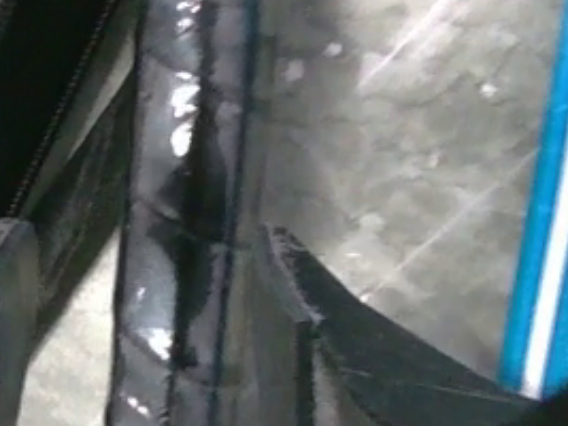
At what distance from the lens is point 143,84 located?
159mm

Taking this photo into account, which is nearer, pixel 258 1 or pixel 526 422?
pixel 526 422

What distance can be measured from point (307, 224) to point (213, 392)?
36mm

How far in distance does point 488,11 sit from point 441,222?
1.50 inches

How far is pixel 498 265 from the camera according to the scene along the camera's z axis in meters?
0.168

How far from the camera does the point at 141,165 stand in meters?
0.161

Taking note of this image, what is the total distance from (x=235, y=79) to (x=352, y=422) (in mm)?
92

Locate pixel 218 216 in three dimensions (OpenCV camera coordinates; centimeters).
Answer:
(-1.2, 0.0, 16.1)

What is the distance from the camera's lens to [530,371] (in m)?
0.155

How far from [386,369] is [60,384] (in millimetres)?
144

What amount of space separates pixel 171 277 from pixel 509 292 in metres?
0.059

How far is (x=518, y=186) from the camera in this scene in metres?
0.164

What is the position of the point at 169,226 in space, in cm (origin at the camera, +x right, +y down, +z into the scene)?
(-2.1, 0.2, 16.2)

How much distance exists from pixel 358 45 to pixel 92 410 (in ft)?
0.340

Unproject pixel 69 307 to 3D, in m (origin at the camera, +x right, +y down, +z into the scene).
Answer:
(-0.049, 0.021, 0.208)

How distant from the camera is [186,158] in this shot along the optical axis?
157 millimetres

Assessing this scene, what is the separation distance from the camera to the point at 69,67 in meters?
0.182

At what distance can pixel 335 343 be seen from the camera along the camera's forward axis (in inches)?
3.68

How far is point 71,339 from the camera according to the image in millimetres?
210
